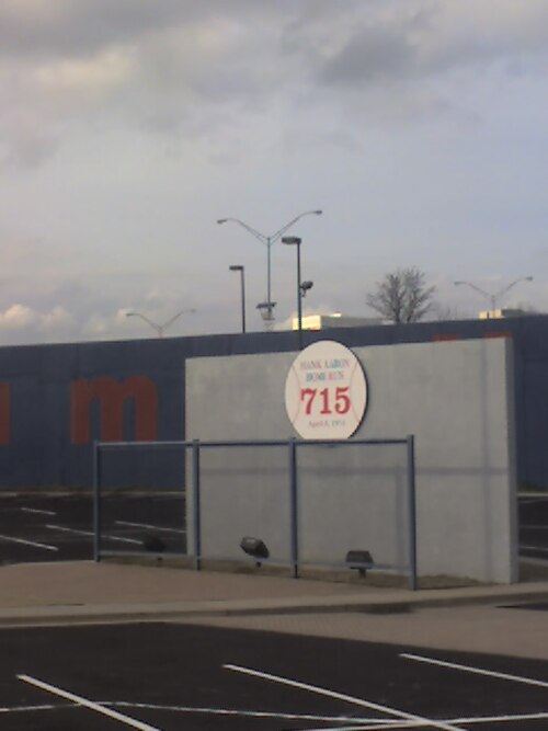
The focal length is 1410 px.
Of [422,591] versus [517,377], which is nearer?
[422,591]

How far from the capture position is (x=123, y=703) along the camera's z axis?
35.3 feet

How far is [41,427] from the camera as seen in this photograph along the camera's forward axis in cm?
5059

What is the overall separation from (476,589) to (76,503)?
2490 cm

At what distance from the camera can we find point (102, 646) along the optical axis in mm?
14219

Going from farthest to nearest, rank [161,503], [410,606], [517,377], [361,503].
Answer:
[517,377], [161,503], [361,503], [410,606]

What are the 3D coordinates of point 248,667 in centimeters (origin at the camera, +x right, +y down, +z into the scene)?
(-23, 271, 1258)

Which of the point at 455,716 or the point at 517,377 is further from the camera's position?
the point at 517,377

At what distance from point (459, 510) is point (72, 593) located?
17.8ft

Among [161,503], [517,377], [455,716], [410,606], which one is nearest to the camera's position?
[455,716]

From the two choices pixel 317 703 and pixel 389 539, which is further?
pixel 389 539

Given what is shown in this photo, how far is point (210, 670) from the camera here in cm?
1248

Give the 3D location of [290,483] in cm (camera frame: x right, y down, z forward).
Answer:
(25, 172, 2039)

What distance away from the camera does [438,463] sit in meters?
19.8

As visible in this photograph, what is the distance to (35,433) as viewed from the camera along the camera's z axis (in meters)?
50.6

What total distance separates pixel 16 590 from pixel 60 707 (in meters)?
8.44

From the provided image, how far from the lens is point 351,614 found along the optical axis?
17.0m

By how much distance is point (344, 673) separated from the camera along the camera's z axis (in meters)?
12.2

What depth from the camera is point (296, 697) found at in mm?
10984

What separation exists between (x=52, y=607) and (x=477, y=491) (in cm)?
607

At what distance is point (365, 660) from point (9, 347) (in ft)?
130

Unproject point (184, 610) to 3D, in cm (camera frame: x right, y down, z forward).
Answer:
(-107, 293, 1678)

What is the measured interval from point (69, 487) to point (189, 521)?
28.0 metres
